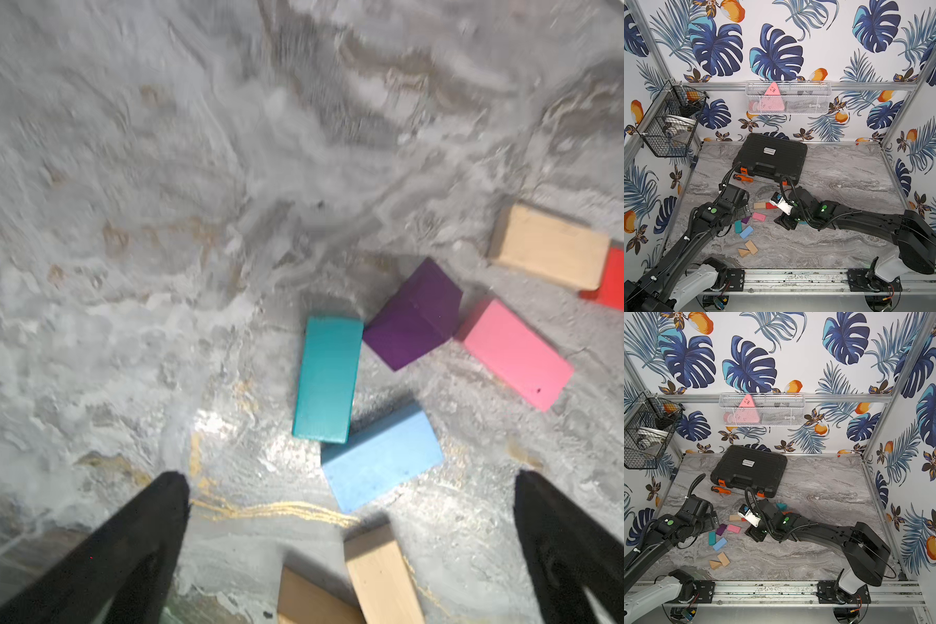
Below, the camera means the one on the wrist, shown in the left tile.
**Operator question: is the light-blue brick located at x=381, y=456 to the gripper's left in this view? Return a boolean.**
False

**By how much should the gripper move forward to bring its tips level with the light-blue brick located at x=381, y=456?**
~2.6 inches

